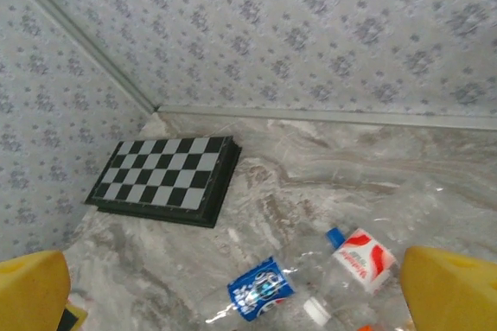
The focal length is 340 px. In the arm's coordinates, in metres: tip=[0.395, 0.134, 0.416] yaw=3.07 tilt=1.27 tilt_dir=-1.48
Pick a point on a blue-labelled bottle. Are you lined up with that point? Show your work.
Blue-labelled bottle: at (261, 289)
Where the gripper would land if lowered vertically: below the picture
Offset right in the picture ≈ -0.138 m
Offset up in the picture ≈ 0.130 m
Picture right, in the arm's axes = (cos(yaw), sin(yaw)) = (cos(3.07), sin(3.07)) = (-0.997, 0.072)
Picture up, in the arm's axes = (-sin(yaw), cos(yaw)) = (-0.072, -0.997)
Move = offset right × picture right + offset up × picture up = -0.138 × (-0.997, 0.072) + 0.130 × (-0.072, -0.997) = (0.128, -0.140) m
Goal = tip + move = (0.395, 0.134) + (0.128, -0.140) = (0.523, -0.006) m
Length of the move = √(0.128² + (-0.140)²) = 0.190 m
Lined up (within 0.02 m)? 0.190 ≥ 0.02, so no
